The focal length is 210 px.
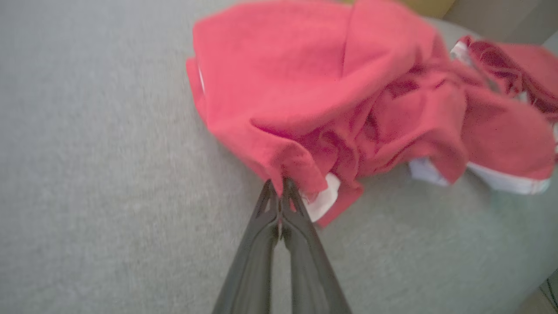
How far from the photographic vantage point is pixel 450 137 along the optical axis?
0.373 ft

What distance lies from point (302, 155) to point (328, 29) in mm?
91

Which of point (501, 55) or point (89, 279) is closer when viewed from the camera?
point (89, 279)

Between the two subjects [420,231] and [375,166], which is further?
[420,231]

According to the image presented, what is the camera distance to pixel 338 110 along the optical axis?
4.06 inches

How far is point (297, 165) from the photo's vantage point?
0.098m

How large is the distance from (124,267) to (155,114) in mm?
101

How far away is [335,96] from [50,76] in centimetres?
21.1

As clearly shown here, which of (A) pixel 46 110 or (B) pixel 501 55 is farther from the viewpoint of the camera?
(B) pixel 501 55

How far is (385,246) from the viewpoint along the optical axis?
0.146 metres

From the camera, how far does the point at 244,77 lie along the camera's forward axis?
125mm

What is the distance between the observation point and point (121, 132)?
0.140 meters

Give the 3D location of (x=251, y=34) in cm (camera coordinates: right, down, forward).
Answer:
(-1.7, -8.5, 13.5)

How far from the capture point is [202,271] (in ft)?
0.376

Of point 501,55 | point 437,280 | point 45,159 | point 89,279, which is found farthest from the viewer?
point 501,55

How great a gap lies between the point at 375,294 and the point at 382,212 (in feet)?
0.180

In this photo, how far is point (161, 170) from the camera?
0.437ft

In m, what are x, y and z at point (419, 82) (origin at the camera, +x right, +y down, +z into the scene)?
(0.090, -0.053, 0.133)

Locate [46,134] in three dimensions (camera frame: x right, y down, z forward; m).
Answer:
(-0.149, -0.021, 0.129)

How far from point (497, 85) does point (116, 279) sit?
43.3 centimetres

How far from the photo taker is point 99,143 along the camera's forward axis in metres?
0.133

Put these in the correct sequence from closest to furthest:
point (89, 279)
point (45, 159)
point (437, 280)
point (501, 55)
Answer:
1. point (89, 279)
2. point (45, 159)
3. point (437, 280)
4. point (501, 55)

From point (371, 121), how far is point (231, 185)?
0.097 metres
